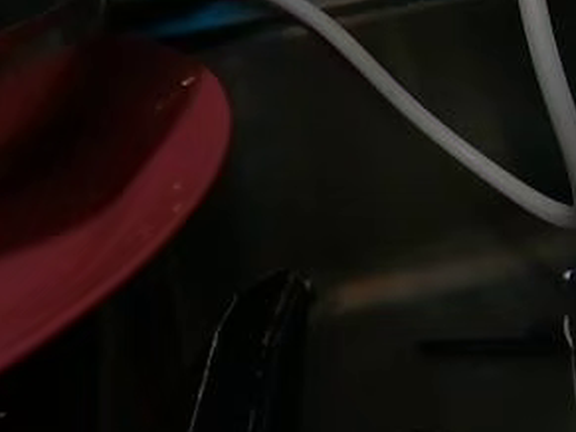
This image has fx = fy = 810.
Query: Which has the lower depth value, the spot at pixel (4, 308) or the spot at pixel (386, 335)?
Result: The spot at pixel (4, 308), by the look of it.
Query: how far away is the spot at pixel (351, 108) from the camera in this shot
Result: Approximately 434 mm.
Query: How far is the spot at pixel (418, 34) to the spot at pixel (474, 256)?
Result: roughly 149 mm
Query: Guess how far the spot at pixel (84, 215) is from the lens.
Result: Estimated at 209 mm.
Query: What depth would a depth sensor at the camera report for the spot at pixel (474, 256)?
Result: Approximately 496 mm.
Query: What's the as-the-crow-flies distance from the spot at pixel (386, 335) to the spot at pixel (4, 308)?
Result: roughly 311 mm
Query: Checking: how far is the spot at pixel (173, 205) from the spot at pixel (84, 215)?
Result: approx 32 mm
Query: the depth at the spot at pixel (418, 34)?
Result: Somewhere near 423 mm.
